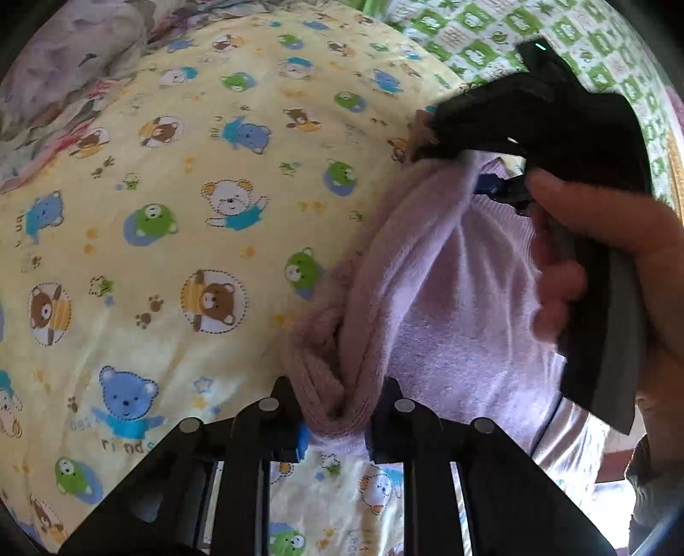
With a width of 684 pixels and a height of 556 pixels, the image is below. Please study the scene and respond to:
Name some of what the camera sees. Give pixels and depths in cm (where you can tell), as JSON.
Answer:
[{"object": "green-and-white patterned blanket", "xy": [514, 34]}, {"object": "yellow bear-print sheet", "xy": [172, 213], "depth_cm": 11.0}, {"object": "small lilac fleece garment", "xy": [448, 299], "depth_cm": 15.1}]

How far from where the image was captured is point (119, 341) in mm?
85

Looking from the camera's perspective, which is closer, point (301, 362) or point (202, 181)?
point (301, 362)

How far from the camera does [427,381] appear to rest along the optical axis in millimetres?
137

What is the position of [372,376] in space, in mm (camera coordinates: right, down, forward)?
(13, 33, 95)

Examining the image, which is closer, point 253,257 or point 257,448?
point 257,448

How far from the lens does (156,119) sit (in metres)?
0.11

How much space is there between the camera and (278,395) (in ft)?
0.29

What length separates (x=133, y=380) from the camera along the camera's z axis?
0.274ft

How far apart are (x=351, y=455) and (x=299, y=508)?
1.60 inches

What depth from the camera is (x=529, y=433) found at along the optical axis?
6.54 inches

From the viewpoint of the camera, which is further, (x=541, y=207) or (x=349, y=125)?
(x=349, y=125)

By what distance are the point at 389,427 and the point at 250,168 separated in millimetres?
146

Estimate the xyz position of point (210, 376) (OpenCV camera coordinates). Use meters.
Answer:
(-0.056, 0.038, 0.102)

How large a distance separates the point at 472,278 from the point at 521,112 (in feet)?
0.37

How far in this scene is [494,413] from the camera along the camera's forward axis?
151 mm

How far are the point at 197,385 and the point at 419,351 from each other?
0.375ft

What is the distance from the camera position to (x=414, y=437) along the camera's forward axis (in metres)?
0.07
